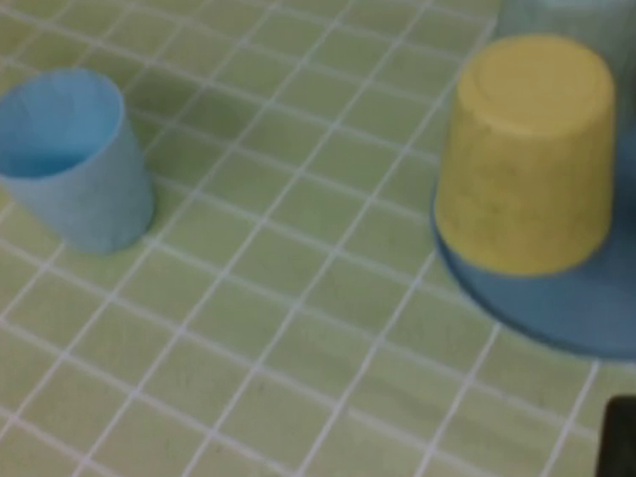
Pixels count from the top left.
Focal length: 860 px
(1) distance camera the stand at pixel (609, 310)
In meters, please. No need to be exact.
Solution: 0.44m.
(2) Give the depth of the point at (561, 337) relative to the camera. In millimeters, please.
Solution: 432mm.
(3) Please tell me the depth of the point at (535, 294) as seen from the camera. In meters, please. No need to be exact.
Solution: 0.45m.
